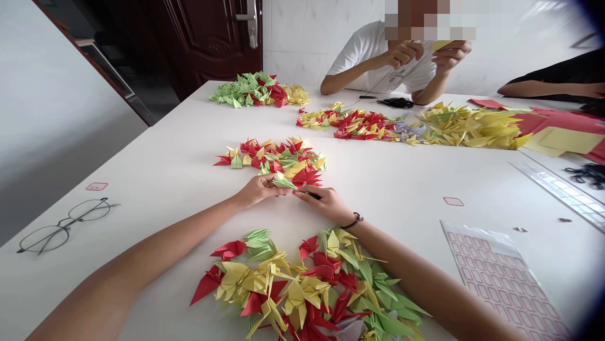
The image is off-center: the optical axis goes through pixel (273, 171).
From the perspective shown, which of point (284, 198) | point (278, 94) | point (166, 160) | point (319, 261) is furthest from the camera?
point (278, 94)

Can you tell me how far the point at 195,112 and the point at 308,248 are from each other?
0.692 meters

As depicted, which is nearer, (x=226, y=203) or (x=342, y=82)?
(x=226, y=203)

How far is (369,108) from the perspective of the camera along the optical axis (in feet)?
2.210

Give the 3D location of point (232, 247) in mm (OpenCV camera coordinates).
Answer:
(-69, 168, 250)

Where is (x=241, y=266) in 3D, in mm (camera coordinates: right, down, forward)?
(-51, 195, 231)

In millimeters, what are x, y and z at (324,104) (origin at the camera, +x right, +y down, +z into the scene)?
(254, -450, 759)

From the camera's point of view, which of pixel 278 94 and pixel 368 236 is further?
pixel 278 94

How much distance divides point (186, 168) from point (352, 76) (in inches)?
30.49

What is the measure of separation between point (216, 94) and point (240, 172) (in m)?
0.562

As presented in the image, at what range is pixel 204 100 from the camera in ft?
2.175

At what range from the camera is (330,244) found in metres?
0.249

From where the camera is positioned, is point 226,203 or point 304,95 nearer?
point 226,203

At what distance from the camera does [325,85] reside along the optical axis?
716mm

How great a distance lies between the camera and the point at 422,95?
64.5 centimetres

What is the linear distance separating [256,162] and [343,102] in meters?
0.666

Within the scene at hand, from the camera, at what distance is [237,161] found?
386 millimetres

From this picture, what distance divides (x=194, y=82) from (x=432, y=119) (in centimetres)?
197.8

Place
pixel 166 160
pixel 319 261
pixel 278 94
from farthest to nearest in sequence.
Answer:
pixel 278 94 > pixel 166 160 > pixel 319 261

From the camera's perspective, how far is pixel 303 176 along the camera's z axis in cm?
34.7

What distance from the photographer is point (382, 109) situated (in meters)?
0.682

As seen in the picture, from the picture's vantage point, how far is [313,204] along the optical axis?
0.900 ft

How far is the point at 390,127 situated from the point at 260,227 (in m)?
0.622
